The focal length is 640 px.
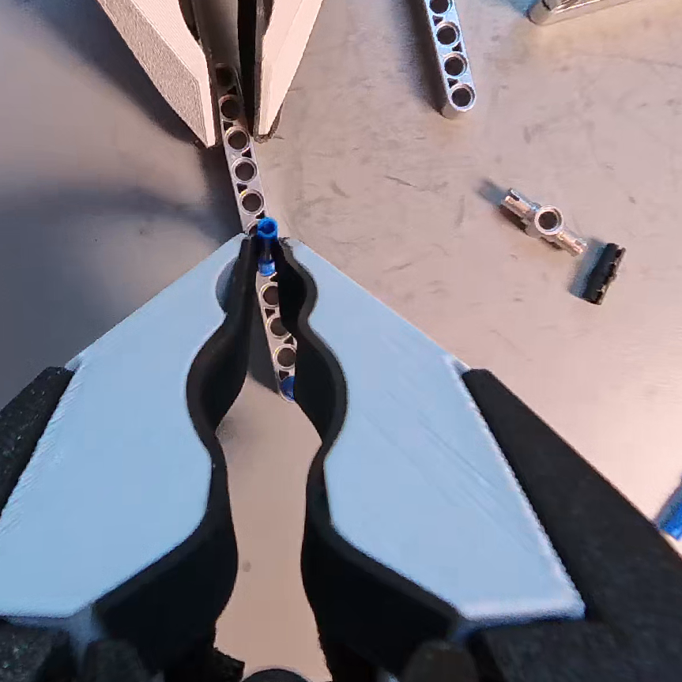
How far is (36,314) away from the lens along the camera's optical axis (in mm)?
160

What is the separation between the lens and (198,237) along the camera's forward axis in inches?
6.48

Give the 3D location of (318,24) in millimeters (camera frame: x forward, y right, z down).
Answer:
(165, -7, -84)

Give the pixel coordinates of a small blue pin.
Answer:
(265, 235)

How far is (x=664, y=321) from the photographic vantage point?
0.180 meters

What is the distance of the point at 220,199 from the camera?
0.540 ft

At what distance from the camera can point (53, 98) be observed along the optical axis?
0.158 meters

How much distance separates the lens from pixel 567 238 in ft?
0.555

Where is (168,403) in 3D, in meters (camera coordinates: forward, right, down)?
(0.088, -0.025, 0.009)

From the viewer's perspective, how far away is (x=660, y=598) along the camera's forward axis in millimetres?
71

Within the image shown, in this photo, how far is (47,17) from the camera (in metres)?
0.156
